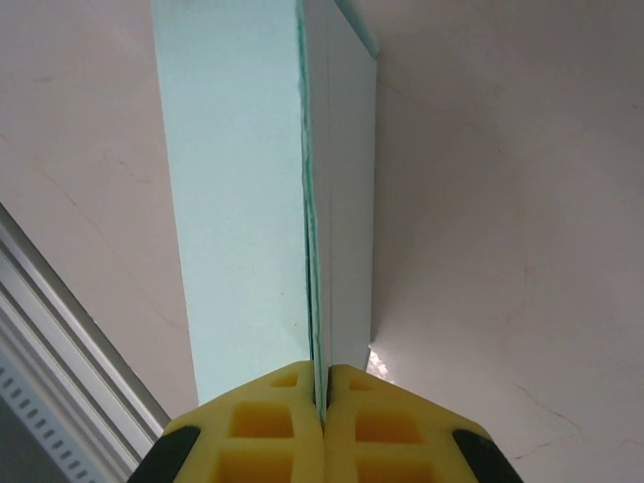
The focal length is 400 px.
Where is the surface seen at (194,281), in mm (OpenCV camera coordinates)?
(-34, 11, 108)

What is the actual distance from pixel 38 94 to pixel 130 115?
0.221ft

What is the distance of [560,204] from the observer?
0.568 feet

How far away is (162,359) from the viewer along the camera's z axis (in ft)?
0.879

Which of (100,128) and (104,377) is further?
(104,377)

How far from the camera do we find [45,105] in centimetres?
23.9

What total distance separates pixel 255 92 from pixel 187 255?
0.046 meters

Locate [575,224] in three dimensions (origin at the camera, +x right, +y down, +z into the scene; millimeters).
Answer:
(113, -7, 174)

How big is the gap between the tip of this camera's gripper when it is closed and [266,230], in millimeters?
39

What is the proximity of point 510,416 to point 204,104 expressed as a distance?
0.212 metres

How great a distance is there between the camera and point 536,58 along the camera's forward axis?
6.35 inches

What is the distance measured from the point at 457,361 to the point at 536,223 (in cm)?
8.1

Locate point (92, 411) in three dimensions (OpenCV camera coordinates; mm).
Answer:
(-177, 132, 304)

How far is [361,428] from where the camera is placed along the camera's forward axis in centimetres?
7.0

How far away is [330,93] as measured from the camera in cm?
10.0

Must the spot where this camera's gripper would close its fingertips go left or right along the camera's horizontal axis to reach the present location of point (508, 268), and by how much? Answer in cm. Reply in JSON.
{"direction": "right", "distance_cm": 8.8}

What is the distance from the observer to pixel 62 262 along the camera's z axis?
10.64 inches

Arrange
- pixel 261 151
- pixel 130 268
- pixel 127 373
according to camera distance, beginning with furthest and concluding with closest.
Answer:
1. pixel 127 373
2. pixel 130 268
3. pixel 261 151

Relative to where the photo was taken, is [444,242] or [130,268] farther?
[130,268]

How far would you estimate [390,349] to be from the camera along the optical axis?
0.216 m

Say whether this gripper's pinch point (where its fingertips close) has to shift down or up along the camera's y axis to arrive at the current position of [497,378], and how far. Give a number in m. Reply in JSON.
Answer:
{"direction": "down", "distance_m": 0.037}

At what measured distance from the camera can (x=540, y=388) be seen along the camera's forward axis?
19.8 centimetres

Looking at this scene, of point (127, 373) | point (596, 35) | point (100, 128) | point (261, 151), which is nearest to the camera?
point (261, 151)

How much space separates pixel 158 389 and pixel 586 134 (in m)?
0.293

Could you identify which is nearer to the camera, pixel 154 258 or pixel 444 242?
pixel 444 242

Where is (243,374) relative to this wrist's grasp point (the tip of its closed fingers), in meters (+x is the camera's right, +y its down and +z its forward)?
(-0.023, 0.004, 0.017)

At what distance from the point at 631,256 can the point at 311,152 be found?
0.165m
